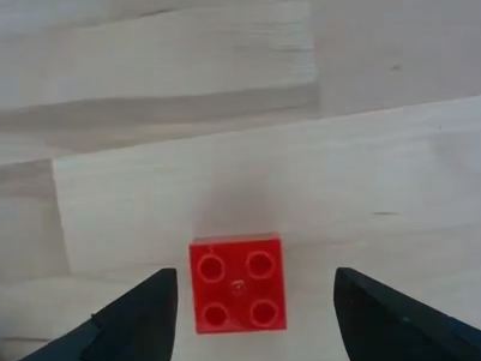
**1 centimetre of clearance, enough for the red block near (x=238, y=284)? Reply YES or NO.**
NO

